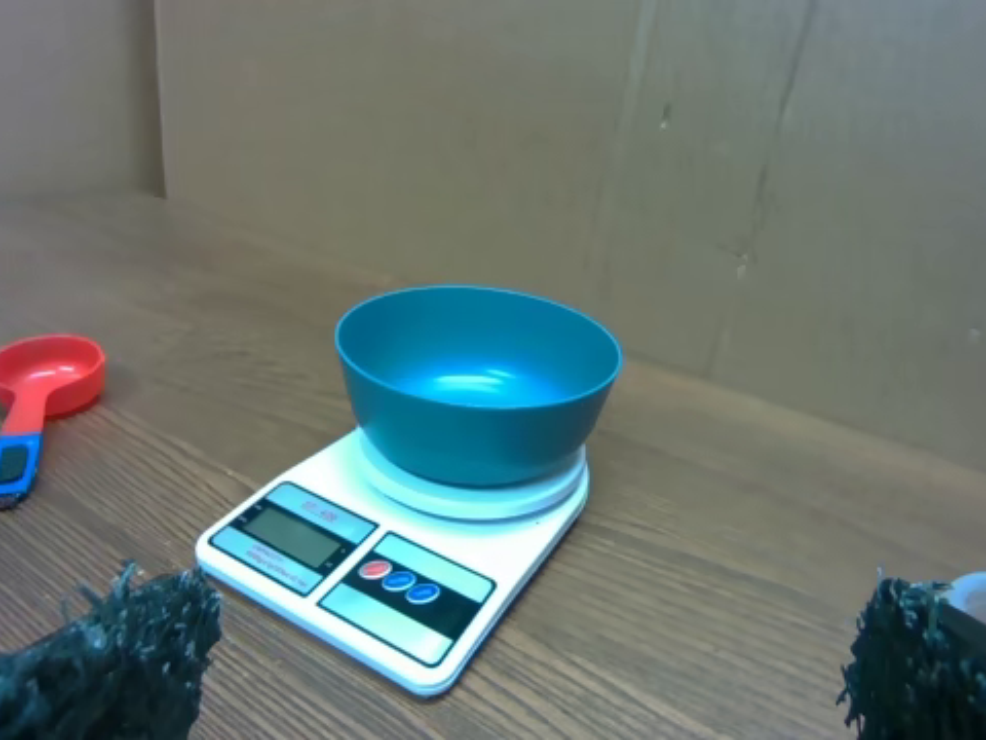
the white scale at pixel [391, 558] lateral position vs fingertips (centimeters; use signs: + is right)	-7.8
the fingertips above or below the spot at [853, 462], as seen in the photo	below
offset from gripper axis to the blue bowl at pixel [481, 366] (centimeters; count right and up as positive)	[-4.6, -12.5]
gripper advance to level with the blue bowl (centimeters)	35.8
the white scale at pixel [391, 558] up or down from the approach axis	down
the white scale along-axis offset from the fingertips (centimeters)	19.3
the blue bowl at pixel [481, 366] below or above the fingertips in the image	above
